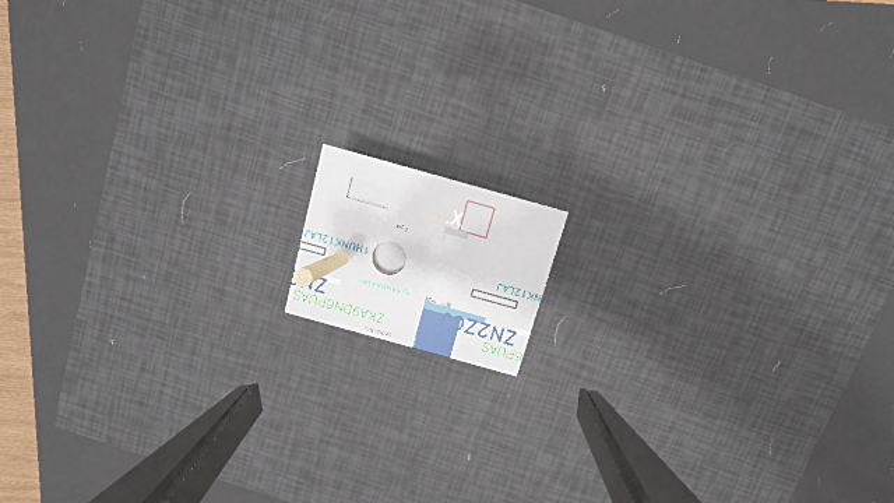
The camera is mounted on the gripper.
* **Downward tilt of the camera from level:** 82 degrees
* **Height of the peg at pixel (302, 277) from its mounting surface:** 7 centimeters
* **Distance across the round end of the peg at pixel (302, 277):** 1 centimeter
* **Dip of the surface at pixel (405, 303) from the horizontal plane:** 0 degrees
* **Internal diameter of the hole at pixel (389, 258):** 2 centimeters
